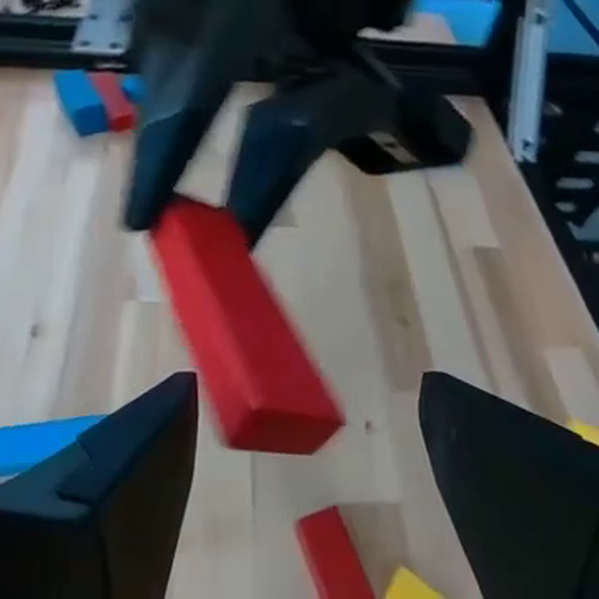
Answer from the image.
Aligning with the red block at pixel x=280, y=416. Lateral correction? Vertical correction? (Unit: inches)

Left 0.2 inches / down 0.2 inches.

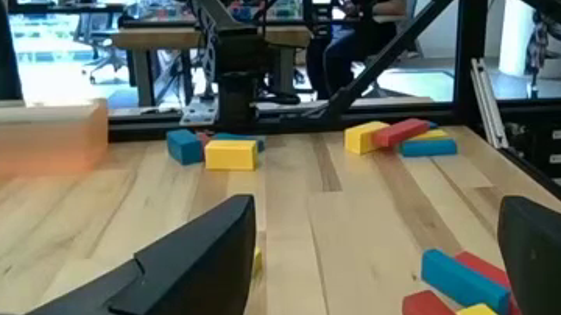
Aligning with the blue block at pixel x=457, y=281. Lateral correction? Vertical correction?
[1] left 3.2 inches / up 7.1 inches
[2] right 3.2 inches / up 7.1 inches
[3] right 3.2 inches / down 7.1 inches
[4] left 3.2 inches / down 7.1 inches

[3] right 3.2 inches / down 7.1 inches

